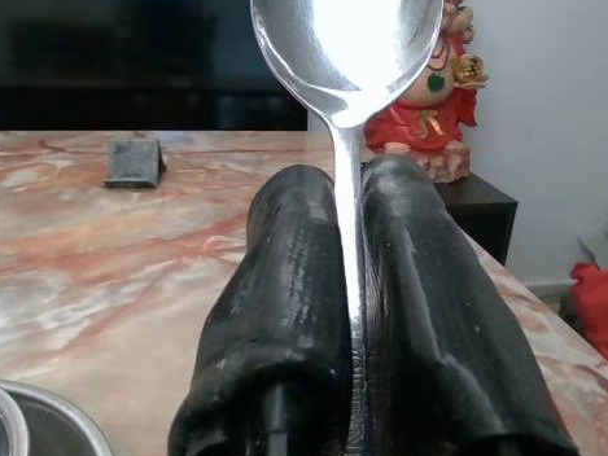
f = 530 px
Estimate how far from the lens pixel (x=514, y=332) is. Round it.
about 3 inches
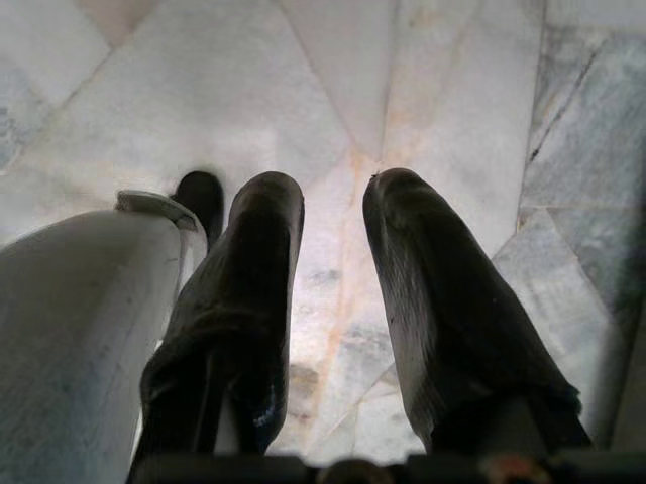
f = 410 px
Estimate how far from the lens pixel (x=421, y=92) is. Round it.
about 25 inches
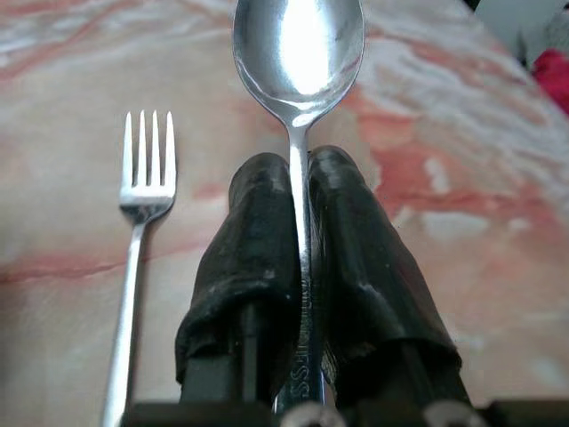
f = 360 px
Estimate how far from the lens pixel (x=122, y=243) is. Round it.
about 6 inches
